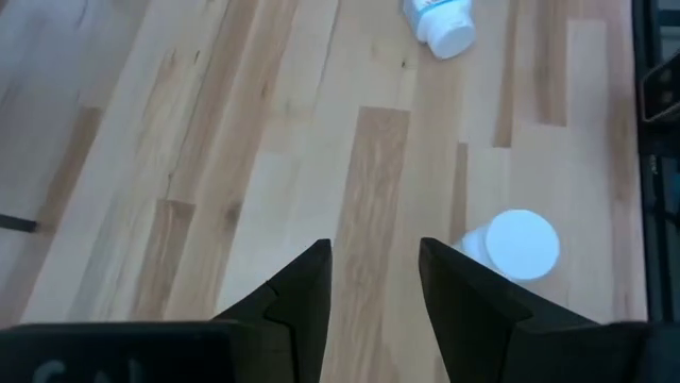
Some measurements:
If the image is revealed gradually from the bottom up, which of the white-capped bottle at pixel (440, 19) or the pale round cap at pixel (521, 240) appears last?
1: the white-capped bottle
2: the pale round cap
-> 1
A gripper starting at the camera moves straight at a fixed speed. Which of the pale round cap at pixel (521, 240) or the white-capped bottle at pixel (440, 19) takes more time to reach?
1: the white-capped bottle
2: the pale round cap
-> 1
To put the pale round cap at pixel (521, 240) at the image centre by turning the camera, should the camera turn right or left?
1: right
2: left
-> 1
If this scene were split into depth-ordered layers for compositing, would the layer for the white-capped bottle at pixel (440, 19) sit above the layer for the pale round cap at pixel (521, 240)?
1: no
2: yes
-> 1
